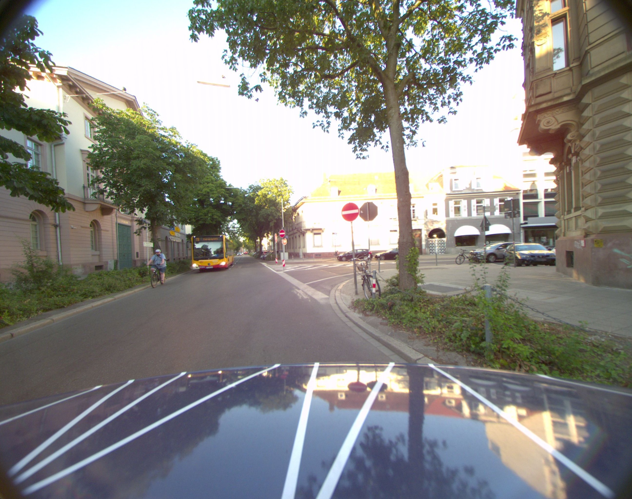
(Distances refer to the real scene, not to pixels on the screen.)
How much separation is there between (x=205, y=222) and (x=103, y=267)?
1509 centimetres

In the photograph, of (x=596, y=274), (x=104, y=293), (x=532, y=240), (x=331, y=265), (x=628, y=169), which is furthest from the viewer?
(x=532, y=240)

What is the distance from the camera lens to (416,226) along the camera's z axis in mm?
31162

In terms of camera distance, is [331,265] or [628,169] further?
[331,265]

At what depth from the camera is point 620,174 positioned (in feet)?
16.4

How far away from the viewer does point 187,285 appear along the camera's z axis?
1160 cm

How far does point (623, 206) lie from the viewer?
505cm

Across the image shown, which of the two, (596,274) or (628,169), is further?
(596,274)

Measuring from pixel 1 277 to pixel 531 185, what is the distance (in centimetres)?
4986

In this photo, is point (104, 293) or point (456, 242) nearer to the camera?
point (104, 293)

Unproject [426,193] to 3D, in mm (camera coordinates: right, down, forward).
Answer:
(15284, -8193, 31057)

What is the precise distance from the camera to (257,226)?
1579 inches

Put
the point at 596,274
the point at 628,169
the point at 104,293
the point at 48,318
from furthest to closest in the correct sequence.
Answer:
the point at 104,293 > the point at 48,318 > the point at 596,274 > the point at 628,169

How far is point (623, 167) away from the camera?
504 cm

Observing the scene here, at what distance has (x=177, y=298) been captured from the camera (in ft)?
27.3

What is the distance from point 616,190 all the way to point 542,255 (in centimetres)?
852

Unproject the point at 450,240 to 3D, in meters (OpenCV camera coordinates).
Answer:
(18.57, -1.57, 30.80)

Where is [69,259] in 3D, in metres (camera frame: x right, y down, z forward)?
(-16.33, 0.53, 14.61)

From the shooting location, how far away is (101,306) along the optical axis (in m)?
7.40

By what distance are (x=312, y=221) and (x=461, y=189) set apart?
68.6 feet

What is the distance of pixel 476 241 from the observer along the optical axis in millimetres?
31590

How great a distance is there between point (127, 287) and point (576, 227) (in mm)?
17275

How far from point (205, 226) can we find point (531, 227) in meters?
44.9
